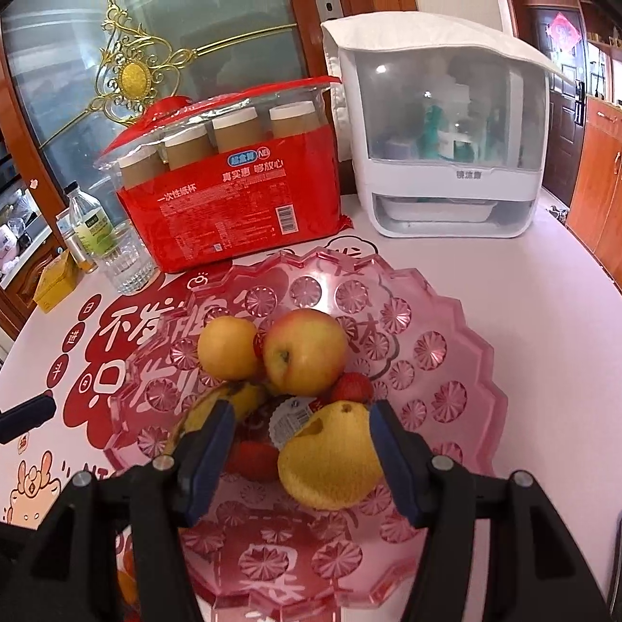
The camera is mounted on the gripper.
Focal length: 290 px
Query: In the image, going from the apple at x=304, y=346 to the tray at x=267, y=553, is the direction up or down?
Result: down
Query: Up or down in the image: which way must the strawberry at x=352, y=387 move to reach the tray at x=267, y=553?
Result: down
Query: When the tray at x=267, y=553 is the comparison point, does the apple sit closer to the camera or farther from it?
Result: farther
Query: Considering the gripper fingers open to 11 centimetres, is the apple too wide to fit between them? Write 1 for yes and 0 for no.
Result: 0
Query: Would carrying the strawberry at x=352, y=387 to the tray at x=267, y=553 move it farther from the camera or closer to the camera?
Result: closer
